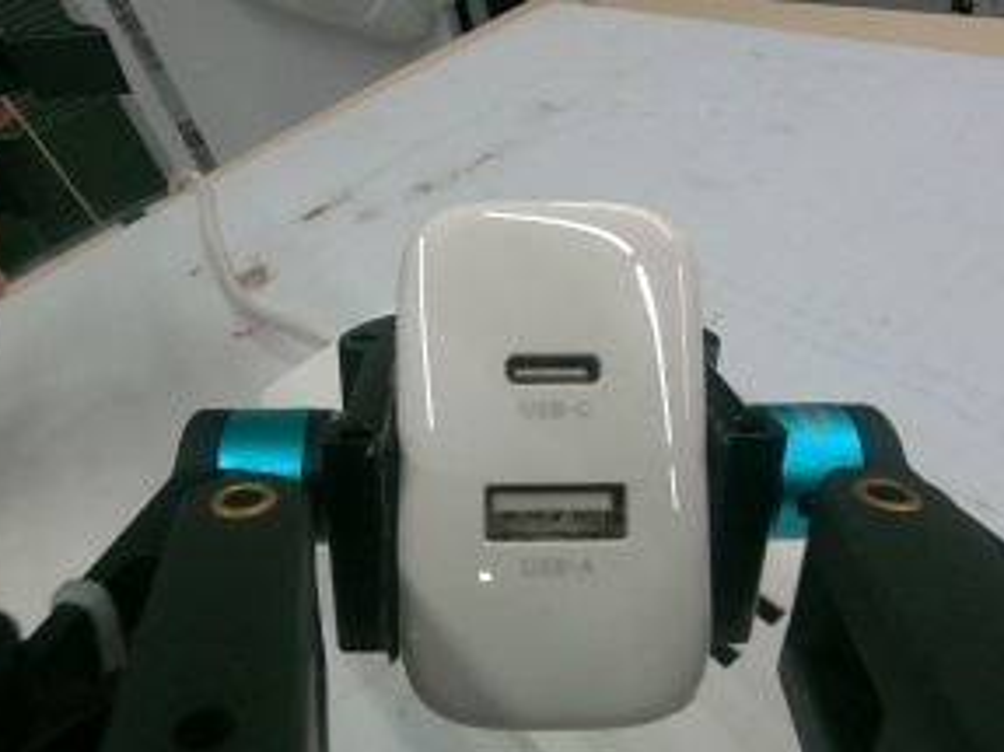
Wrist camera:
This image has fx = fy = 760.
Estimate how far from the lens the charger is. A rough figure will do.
approximately 8 cm
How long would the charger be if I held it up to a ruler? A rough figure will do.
approximately 6 cm
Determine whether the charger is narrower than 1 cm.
no
